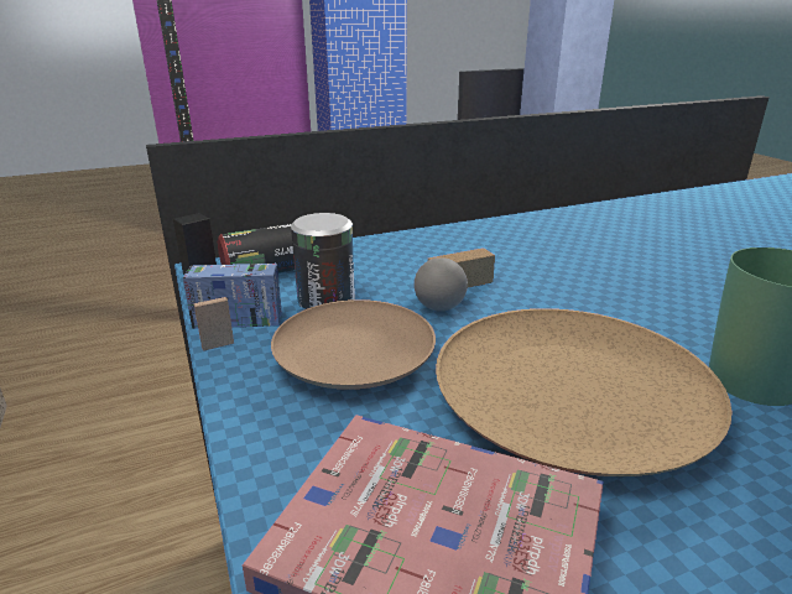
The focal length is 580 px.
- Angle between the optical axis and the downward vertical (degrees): 63
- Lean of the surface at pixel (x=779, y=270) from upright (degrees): 2
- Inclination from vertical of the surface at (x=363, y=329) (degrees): 90
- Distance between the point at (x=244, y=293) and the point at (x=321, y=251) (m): 0.102
